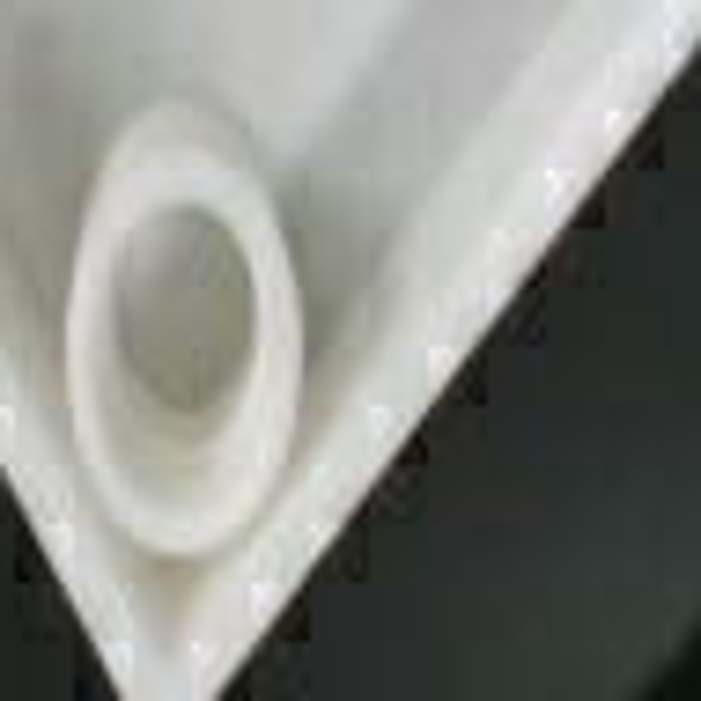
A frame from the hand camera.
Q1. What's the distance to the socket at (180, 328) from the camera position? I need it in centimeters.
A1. 18.5 centimeters

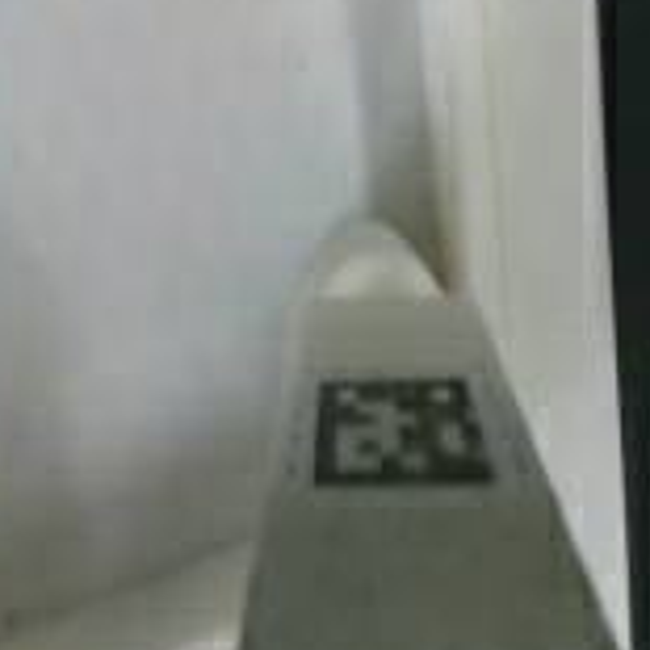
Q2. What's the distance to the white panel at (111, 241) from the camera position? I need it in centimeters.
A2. 14.6 centimeters

